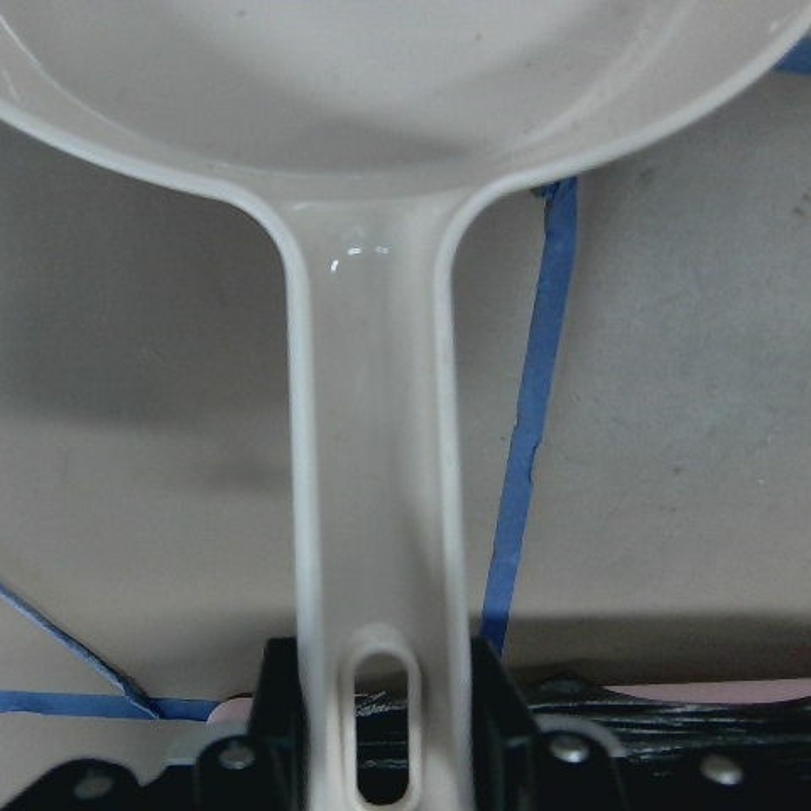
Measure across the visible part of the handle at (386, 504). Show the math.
Actual span ≈ 3.1 cm
Endpoints: (297, 507), (459, 503)
Span in pixels = √((459 − 297)² + (507 − 503)²) = 162 px
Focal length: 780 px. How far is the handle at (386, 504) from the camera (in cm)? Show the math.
Distance = focal length × actual span ÷ span in pixels = 780 × 3.1 ÷ 162 = 14.9 cm
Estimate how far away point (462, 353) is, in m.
0.25
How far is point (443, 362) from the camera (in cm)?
15.2
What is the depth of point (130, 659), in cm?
28.0
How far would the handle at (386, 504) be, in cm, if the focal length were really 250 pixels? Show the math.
Distance = focal length × actual span ÷ span in pixels = 250 × 3.1 ÷ 162 = 4.8 cm
